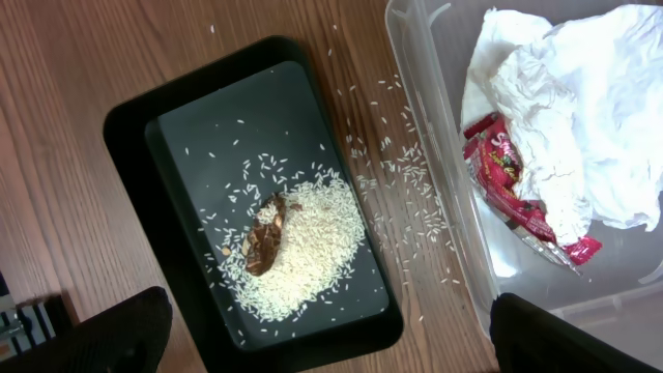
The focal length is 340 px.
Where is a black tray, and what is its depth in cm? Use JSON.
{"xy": [254, 88], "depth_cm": 29.6}
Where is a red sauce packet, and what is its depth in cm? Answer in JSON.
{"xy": [489, 150], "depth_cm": 26.1}
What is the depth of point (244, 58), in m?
0.269
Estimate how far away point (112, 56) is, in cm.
30.9
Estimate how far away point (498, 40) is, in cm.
26.0
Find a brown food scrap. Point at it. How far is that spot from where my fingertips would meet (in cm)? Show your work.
Where the fingertips would meet: at (329, 307), depth ≈ 9.5 cm
Brown food scrap: at (265, 232), depth ≈ 29.6 cm
Ahead = object depth − fingertip depth = 29.6 − 9.5 = 20.1 cm
Right of the fingertips ≈ -5.8 cm
Down from the fingertips ≈ 0.5 cm
Distance = √(ahead² + right² + down²) = √(20.1² + (-5.8)² + 0.5²) = 20.9 cm
